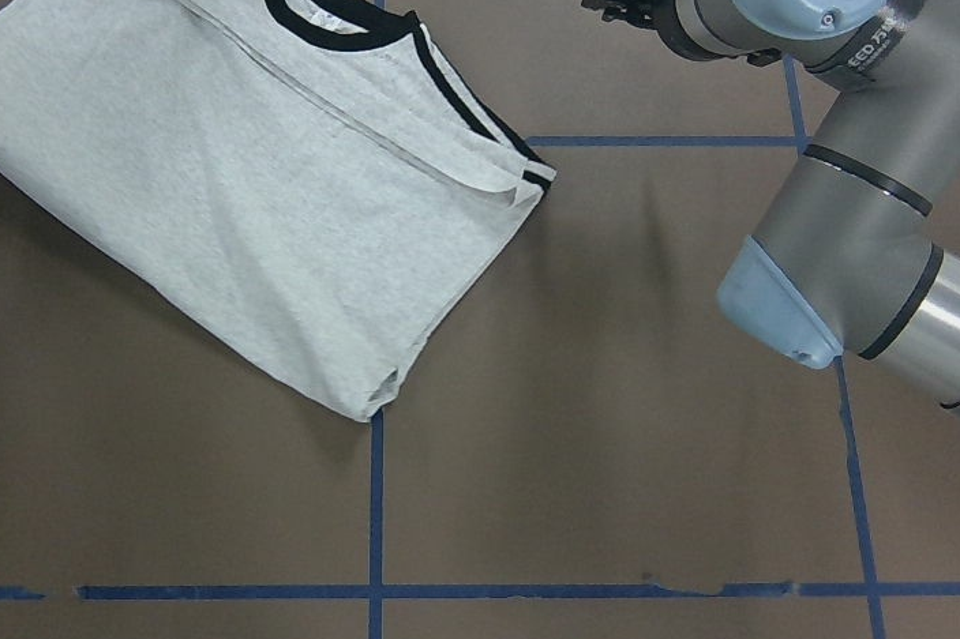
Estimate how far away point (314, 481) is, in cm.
78.7
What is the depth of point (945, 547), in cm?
77.5
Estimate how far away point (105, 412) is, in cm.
80.3
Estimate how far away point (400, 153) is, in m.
0.88
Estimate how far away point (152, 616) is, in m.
0.75
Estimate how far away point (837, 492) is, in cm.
79.1
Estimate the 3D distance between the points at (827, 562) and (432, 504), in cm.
31.9
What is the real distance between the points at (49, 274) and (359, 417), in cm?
30.9
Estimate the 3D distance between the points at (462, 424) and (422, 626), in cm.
16.2
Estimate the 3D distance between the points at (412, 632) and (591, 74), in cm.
53.5
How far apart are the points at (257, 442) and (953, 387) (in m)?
0.51
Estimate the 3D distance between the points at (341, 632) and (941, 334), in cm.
48.2
